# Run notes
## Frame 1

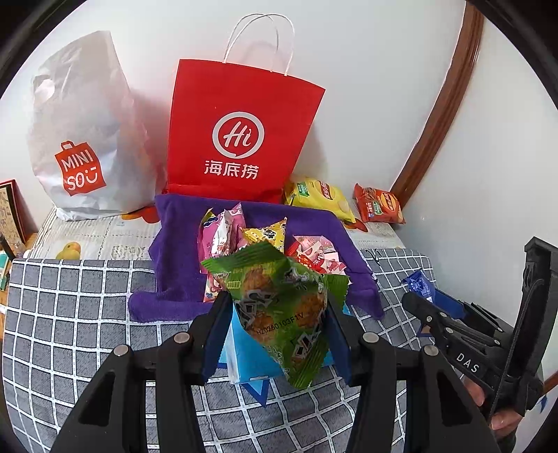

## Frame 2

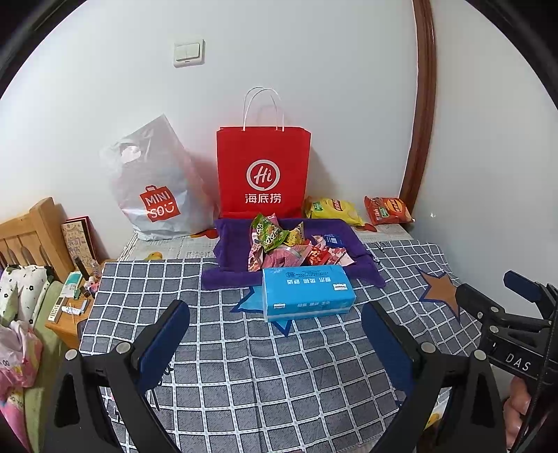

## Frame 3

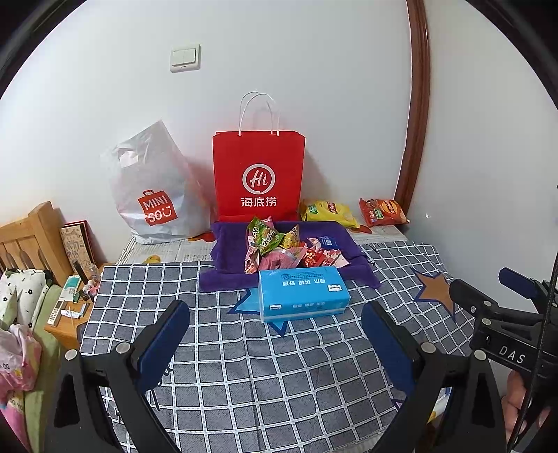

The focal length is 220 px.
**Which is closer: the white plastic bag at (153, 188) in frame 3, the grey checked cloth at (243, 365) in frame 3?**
Between the white plastic bag at (153, 188) in frame 3 and the grey checked cloth at (243, 365) in frame 3, the one closer to the camera is the grey checked cloth.

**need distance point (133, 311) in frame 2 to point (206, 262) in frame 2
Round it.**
The distance of point (133, 311) in frame 2 from point (206, 262) in frame 2 is about 20 cm.

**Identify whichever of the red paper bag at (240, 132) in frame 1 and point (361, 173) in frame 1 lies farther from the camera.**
Ranking the red paper bag at (240, 132) in frame 1 and point (361, 173) in frame 1 by depth, the farther comes out as point (361, 173) in frame 1.

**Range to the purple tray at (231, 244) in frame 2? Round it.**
The image puts the purple tray at (231, 244) in frame 2 at a depth of 50 cm.

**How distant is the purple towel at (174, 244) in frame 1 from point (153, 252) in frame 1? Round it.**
Measured in 3D, the distance from point (153, 252) in frame 1 to the purple towel at (174, 244) in frame 1 is 4 cm.

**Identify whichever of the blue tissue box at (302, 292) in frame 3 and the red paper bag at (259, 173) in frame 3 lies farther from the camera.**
When the blue tissue box at (302, 292) in frame 3 and the red paper bag at (259, 173) in frame 3 are compared by camera distance, the farther is the red paper bag.

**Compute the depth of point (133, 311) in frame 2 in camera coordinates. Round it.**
The depth of point (133, 311) in frame 2 is 34 cm.

